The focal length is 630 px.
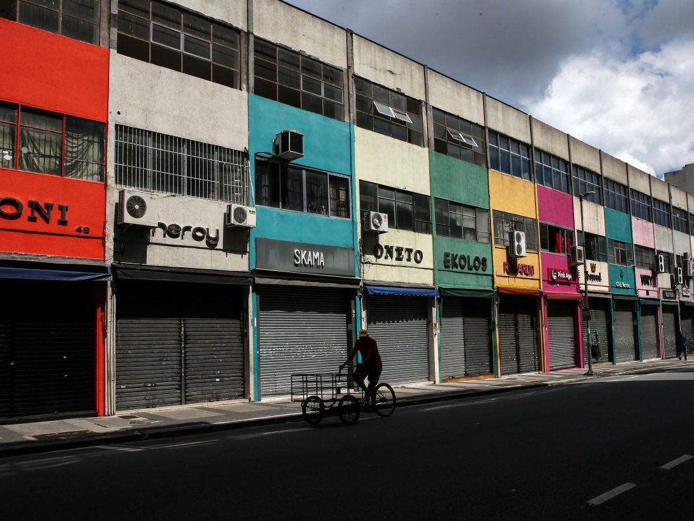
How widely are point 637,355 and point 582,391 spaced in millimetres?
22382

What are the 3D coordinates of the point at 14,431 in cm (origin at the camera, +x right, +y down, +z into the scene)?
(-649, 333, 1231)

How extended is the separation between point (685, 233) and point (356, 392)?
43585 mm

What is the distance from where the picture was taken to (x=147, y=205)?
15112 millimetres

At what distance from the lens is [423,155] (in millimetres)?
24628

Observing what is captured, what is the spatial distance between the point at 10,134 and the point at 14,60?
5.46ft

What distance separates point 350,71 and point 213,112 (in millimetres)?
6481

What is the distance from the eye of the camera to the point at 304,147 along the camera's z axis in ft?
66.0

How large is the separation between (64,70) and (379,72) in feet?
39.0

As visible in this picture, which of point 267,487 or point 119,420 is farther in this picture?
point 119,420

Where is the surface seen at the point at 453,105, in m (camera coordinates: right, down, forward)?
(4.47, -6.54, 26.79)

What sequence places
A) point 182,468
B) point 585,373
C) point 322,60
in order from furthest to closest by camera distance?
point 585,373, point 322,60, point 182,468

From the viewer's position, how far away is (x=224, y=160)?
17791mm

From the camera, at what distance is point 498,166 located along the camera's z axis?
29.0m

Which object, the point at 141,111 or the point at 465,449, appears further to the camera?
the point at 141,111

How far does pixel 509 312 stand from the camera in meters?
28.3

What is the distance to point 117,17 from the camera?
52.6ft

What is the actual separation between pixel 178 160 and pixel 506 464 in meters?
12.0

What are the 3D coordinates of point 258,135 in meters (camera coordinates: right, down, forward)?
(-2.62, -3.71, 18.77)

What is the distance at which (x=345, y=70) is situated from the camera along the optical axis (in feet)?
72.5

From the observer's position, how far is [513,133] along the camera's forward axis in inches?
1199

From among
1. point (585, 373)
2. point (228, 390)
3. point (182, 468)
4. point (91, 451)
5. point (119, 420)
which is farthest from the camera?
point (585, 373)

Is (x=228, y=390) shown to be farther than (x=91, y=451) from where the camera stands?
Yes
